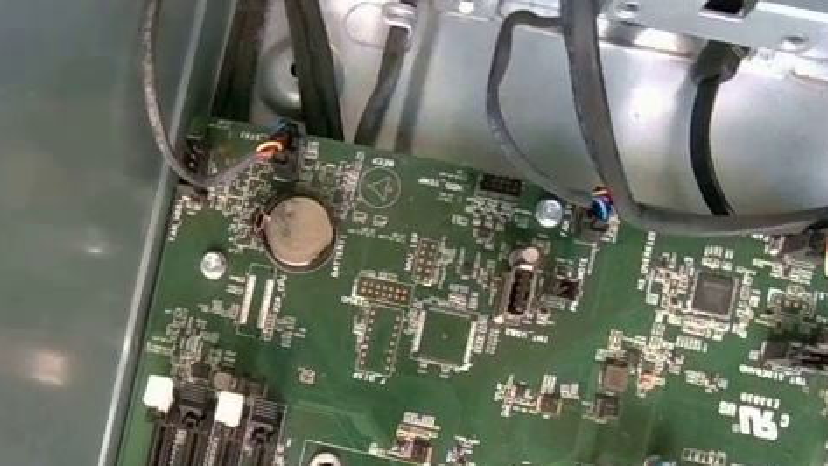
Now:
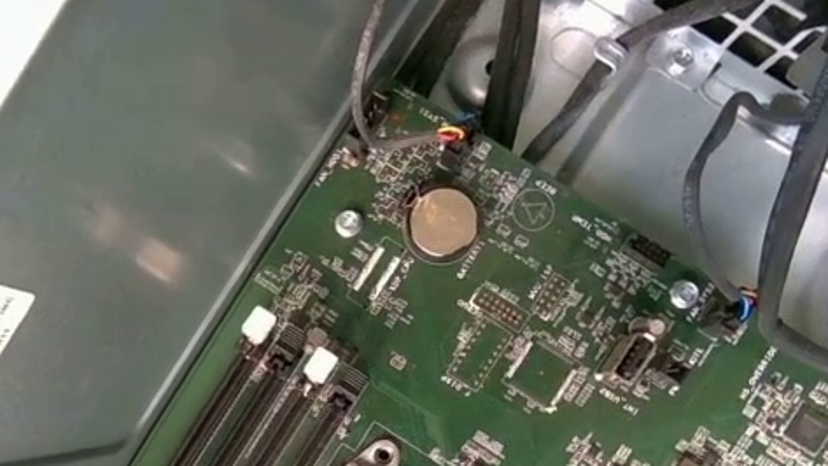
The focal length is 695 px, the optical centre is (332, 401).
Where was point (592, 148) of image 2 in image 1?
[418, 107]
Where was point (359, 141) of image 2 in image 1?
[191, 186]
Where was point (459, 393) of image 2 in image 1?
[375, 384]
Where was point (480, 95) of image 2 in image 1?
[295, 98]
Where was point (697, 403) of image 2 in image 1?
[601, 310]
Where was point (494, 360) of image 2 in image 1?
[396, 340]
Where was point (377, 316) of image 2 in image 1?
[271, 340]
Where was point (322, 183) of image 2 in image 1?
[176, 236]
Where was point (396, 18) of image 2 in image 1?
[183, 60]
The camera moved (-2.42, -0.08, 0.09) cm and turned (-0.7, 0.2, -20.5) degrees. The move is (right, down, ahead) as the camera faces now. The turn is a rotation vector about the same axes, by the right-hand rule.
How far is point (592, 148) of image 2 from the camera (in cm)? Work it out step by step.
In image 1: (418, 107)
Lens distortion: small
Corrected for the turn = (418, 107) rotated by (0.7, -0.2, 20.5) degrees = (515, 146)
Disparity in x = 515 - 592 = -77 px
Pixels from centre = 515 - 332 = 183 px
Depth = (focal length × move right - pixels from centre × move ahead) / disparity = (695 × (-2.42) - 183 × 0.09) / (-77) = (-1681.9 - 16.47) / (-77) = -1698.37 / (-77) = 22.1 cm
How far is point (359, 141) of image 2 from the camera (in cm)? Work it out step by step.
In image 1: (191, 186)
Lens distortion: small
Corrected for the turn = (191, 186) rotated by (0.7, -0.2, 20.5) degrees = (274, 140)
Disparity in x = 274 - 359 = -85 px
Pixels from centre = 274 - 332 = -58 px
Depth = (focal length × move right - pixels from centre × move ahead) / disparity = (695 × (-2.42) - (-58) × 0.09) / (-85) = (-1681.9 - (-5.22)) / (-85) = -1676.68 / (-85) = 19.7 cm
